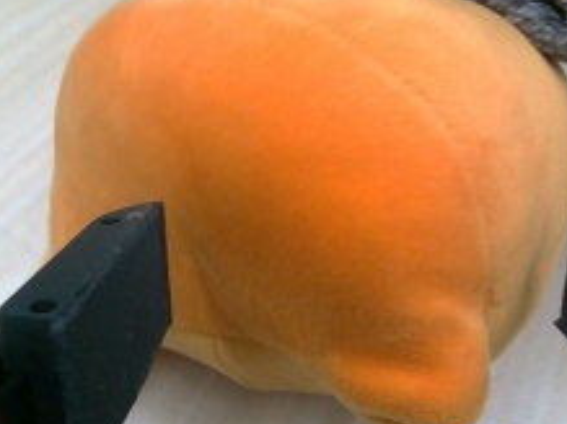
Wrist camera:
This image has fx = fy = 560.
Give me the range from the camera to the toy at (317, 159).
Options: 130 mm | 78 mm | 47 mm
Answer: 78 mm
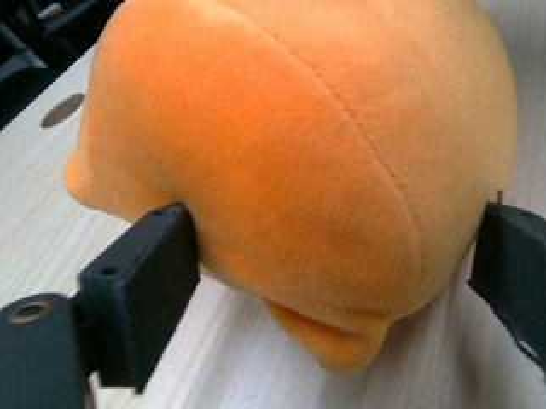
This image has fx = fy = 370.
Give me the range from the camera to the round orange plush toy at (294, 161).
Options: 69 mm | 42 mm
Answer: 69 mm
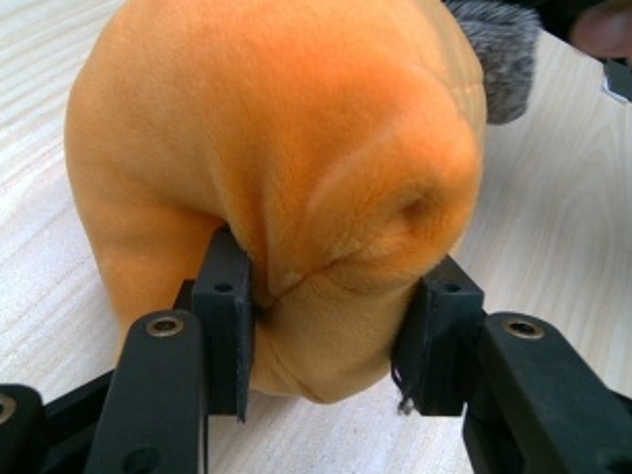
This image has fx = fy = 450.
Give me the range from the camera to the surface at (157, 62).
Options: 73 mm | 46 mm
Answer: 73 mm
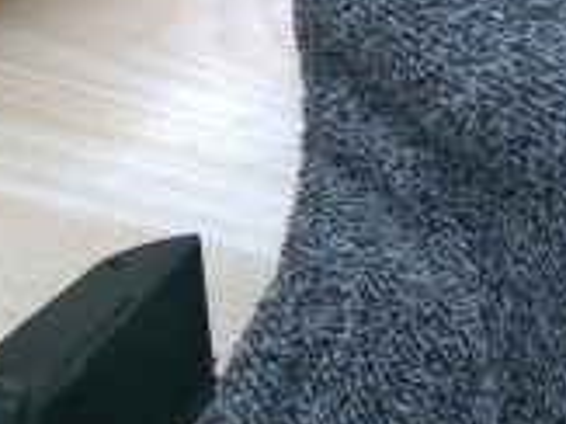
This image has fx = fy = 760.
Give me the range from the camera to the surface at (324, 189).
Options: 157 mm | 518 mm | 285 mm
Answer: 157 mm
